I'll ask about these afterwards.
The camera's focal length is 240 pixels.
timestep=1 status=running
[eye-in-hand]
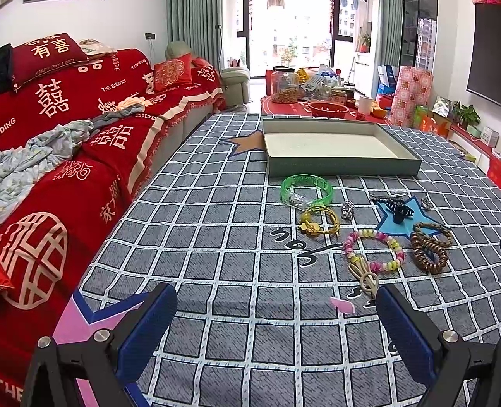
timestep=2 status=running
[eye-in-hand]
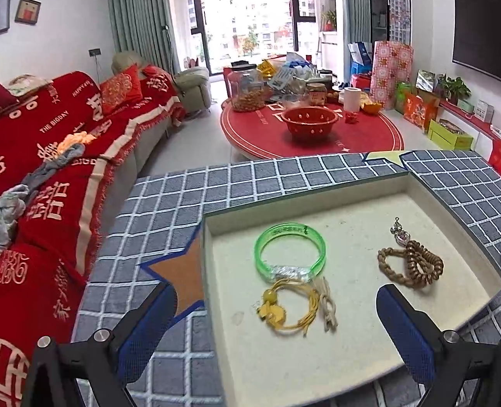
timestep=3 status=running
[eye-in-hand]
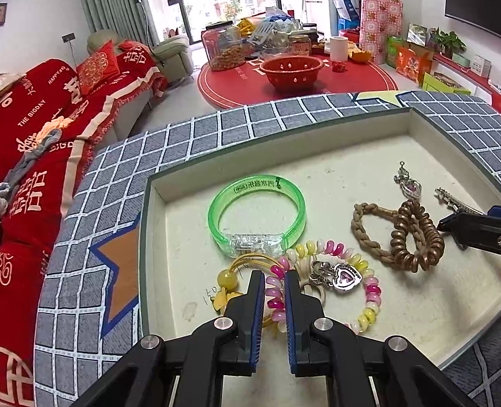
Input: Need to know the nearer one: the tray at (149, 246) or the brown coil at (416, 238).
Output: the brown coil
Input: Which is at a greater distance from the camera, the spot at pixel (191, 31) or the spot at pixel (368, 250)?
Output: the spot at pixel (191, 31)
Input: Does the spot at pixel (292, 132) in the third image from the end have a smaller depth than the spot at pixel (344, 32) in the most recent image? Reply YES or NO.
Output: YES
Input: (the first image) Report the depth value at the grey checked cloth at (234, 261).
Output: 0.246 metres
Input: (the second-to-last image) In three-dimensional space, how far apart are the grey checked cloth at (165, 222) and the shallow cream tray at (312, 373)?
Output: 0.265 metres
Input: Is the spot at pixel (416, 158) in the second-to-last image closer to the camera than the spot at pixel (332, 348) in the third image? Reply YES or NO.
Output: NO
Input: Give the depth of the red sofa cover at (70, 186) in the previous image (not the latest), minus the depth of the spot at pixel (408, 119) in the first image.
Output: -1.461 metres
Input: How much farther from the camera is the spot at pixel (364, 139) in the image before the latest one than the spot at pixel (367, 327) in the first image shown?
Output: 0.516 metres
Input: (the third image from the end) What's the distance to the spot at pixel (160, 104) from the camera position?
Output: 1.403 metres
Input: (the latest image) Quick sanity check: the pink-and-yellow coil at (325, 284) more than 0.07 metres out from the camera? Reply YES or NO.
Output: YES
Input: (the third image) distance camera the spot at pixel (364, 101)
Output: 0.299 metres
